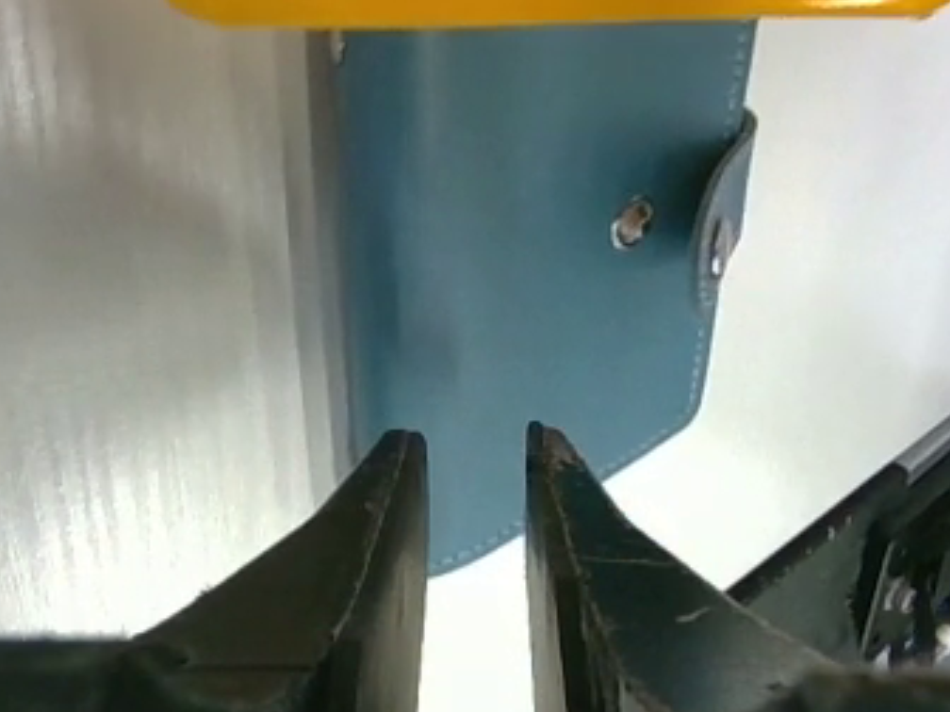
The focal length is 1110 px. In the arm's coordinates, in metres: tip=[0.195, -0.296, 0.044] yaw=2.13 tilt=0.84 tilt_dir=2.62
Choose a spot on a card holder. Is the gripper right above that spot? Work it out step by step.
Card holder: pixel (544, 179)
Going straight down, the gripper lands at: (356, 385)
Error right in the picture ≈ 0.030 m
Error up in the picture ≈ 0.027 m
Picture right, in the arm's axes = (cos(yaw), sin(yaw)) = (cos(2.13), sin(2.13)) = (-0.531, 0.848)
Picture up, in the arm's axes = (-sin(yaw), cos(yaw)) = (-0.848, -0.531)
Move = error right × picture right + error up × picture up = 0.030 × (-0.531, 0.848) + 0.027 × (-0.848, -0.531) = (-0.039, 0.011) m
New position = tip + move = (0.195, -0.296) + (-0.039, 0.011) = (0.156, -0.285) m
Distance to move = √((-0.039)² + 0.011²) = 0.041 m
Lined up (within 0.02 m)? 0.041 ≥ 0.02, so no
